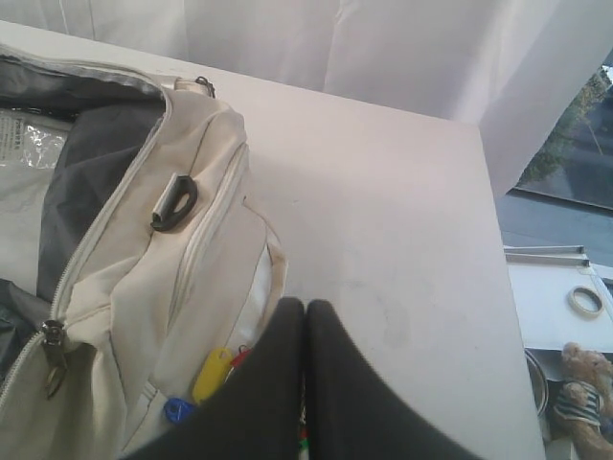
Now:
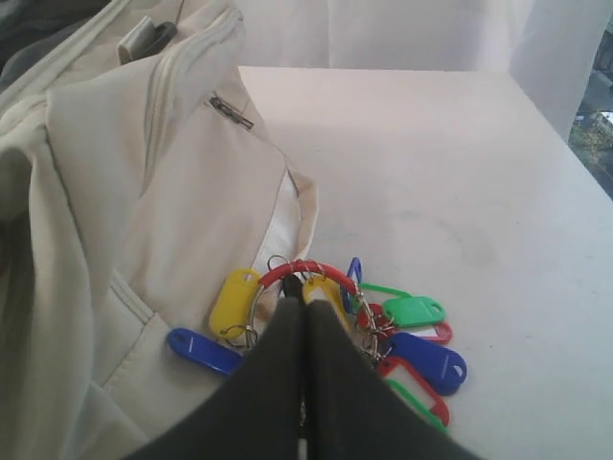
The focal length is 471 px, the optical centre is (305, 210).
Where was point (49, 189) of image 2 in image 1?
[108, 368]
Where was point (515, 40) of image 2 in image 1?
[493, 93]
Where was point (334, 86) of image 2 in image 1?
[323, 119]
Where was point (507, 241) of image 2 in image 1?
[422, 323]
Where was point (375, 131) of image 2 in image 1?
[348, 185]
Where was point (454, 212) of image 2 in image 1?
[390, 287]
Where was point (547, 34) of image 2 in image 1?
[521, 95]
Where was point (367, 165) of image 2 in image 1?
[333, 224]
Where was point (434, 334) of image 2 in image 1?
hidden
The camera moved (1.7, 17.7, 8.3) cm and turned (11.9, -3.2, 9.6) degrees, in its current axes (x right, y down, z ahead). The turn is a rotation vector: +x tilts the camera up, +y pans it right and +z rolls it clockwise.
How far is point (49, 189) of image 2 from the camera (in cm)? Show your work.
In image 1: (108, 368)
Lens distortion: small
Without the rotation = (108, 368) rotated by (-11.9, 3.2, -9.6) degrees = (159, 514)
Shift in y = 514 - 189 = 325 px
Pixels from centre = 514 - 210 = 304 px
Depth = (focal length * move down - pixels from centre * move ahead) / shift = (471 * 17.7 - 304 * 8.3) / 325 = (8336.7 - 2523.2) / 325 = 5813.5 / 325 = 17.9 cm
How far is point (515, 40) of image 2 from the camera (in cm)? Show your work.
In image 1: (493, 93)
Lens distortion: small
Without the rotation = (493, 93) rotated by (-11.9, 3.2, -9.6) degrees = (503, 160)
Shift in y = 160 - 40 = 120 px
Pixels from centre = 160 - 210 = -50 px
Depth = (focal length * move down - pixels from centre * move ahead) / shift = (471 * 17.7 - (-50) * 8.3) / 120 = (8336.7 - (-415)) / 120 = 8751.7 / 120 = 72.9 cm
